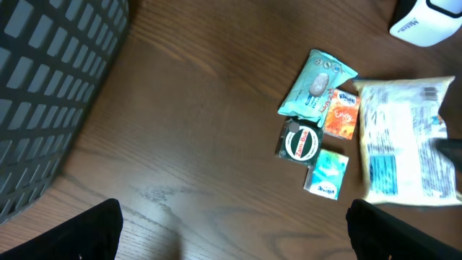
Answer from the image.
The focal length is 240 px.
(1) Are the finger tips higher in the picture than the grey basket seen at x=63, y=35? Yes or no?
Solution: no
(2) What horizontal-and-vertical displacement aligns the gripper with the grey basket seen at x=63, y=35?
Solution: left 15.2cm and up 5.7cm
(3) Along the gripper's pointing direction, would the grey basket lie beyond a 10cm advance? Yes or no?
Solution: yes
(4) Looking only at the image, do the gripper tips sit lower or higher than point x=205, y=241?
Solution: higher
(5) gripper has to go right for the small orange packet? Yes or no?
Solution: yes
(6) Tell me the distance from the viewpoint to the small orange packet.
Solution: 37.9cm
